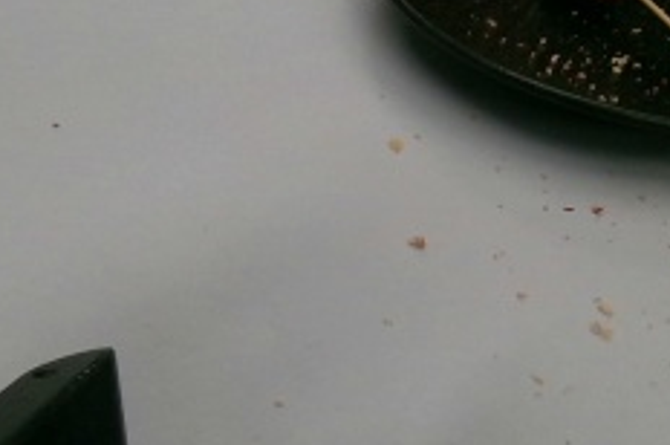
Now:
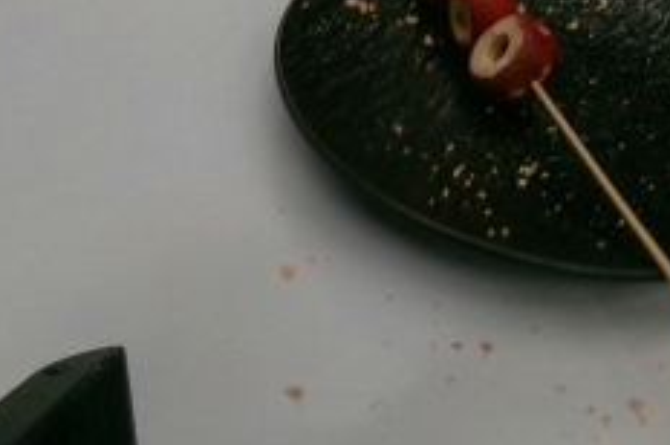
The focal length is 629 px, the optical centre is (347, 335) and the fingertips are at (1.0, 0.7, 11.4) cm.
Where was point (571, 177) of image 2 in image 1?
[663, 68]
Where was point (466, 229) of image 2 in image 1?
[578, 93]
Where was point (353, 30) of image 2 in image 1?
out of view
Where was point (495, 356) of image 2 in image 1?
[606, 219]
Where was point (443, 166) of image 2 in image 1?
[540, 53]
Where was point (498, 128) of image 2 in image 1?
[585, 28]
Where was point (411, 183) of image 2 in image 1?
[513, 61]
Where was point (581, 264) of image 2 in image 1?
out of view
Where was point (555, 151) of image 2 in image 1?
[643, 47]
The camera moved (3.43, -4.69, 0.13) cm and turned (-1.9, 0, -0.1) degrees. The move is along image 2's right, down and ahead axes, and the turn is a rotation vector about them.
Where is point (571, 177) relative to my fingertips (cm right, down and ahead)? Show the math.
Same point in image 1: (663, 68)
Lens distortion: small
With the camera's turn undone = (663, 68) rotated by (1.9, 0, 0.1) degrees = (668, 44)
Parallax in y = 44 - 177 = -133 px
Pixels from centre = 44 - 335 = -291 px
Depth = (focal length · move down - pixels from centre · move ahead) / parallax = (629 · (-4.69) - (-291) · 0.13) / (-133) = (-2950.01 - (-37.83)) / (-133) = -2912.18 / (-133) = 21.9 cm
Right of the camera = (x - centre x) · depth / focal length = (571 - 347) · 21.9 / 629 = 7.8 cm
Down from the camera = (y - centre y) · depth / focal length = (177 - 335) · 21.9 / 629 = -5.5 cm
From the fingertips = (right, down, depth) - fingertips = (7.8, -5.5, 21.9) - (1.0, 0.7, 11.4) = (6.8, -6.2, 10.5) cm
Would the fingertips close on that exact spot? no
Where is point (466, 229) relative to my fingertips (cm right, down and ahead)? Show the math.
Same point in image 1: (578, 93)
Lens distortion: small
With the camera's turn undone = (578, 93) rotated by (1.9, 0, 0.1) degrees = (582, 69)
Parallax in y = 69 - 229 = -160 px
Pixels from centre = 69 - 335 = -266 px
Depth = (focal length · move down - pixels from centre · move ahead) / parallax = (629 · (-4.69) - (-266) · 0.13) / (-160) = (-2950.01 - (-34.58)) / (-160) = -2915.43 / (-160) = 18.2 cm
Right of the camera = (x - centre x) · depth / focal length = (466 - 347) · 18.2 / 629 = 3.4 cm
Down from the camera = (y - centre y) · depth / focal length = (229 - 335) · 18.2 / 629 = -3.1 cm
From the fingertips = (right, down, depth) - fingertips = (3.4, -3.1, 18.2) - (1.0, 0.7, 11.4) = (2.4, -3.8, 6.8) cm
Would the fingertips close on that exact spot? no
